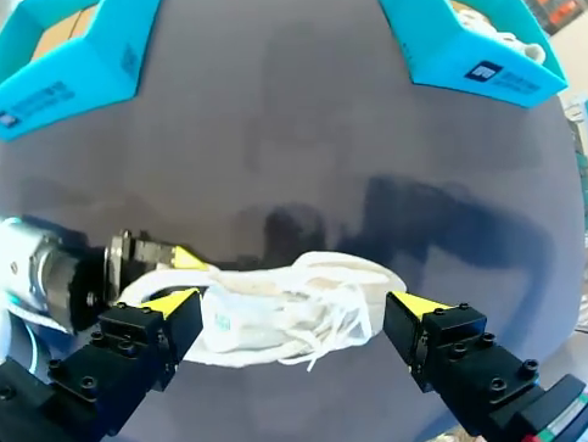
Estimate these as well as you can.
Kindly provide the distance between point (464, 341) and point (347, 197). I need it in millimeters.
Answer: 246
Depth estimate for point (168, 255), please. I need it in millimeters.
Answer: 236
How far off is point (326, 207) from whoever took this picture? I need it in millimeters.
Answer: 298
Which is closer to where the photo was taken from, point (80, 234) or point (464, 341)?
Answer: point (464, 341)
